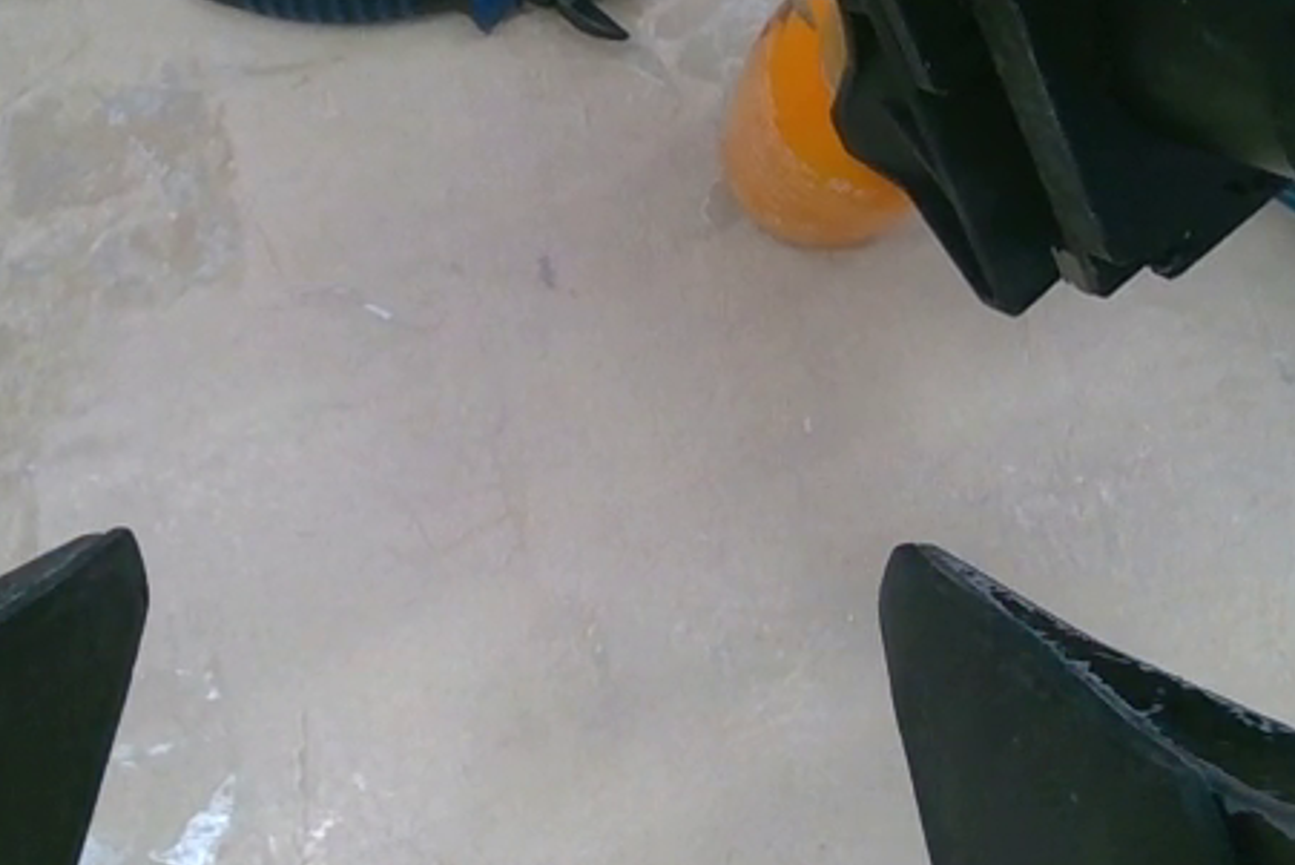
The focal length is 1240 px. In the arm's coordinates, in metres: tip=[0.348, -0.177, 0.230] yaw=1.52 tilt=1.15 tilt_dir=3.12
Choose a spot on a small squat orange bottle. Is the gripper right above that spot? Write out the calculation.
Small squat orange bottle: at (811, 193)
Where the gripper would land: (580, 671)
Offset right in the image ≈ 0.061 m
Offset up in the image ≈ 0.114 m
Image right, in the arm's axes = (cos(yaw), sin(yaw)) = (cos(1.52), sin(1.52)) = (0.051, 0.999)
Image up, in the arm's axes = (-sin(yaw), cos(yaw)) = (-0.999, 0.051)
Move = offset right · image right + offset up · image up = 0.061 · (0.051, 0.999) + 0.114 · (-0.999, 0.051) = (-0.111, 0.067) m
Target = tip + move = (0.348, -0.177) + (-0.111, 0.067) = (0.237, -0.110) m
Distance to move = √((-0.111)² + 0.067²) = 0.130 m
Lined up (within 0.02 m)? 0.130 ≥ 0.02, so no
